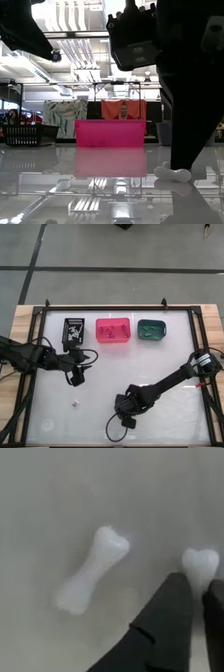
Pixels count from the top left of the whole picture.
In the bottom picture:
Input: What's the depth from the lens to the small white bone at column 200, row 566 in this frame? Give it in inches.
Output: 4.0 in
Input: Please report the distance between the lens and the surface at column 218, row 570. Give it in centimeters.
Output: 10.0 cm
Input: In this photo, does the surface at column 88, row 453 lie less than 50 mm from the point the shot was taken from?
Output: Nope
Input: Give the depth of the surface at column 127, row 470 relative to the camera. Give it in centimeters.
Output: 10.1 cm
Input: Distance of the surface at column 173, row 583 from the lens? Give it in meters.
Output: 0.099 m
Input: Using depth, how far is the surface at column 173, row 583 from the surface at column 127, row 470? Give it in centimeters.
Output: 2.9 cm
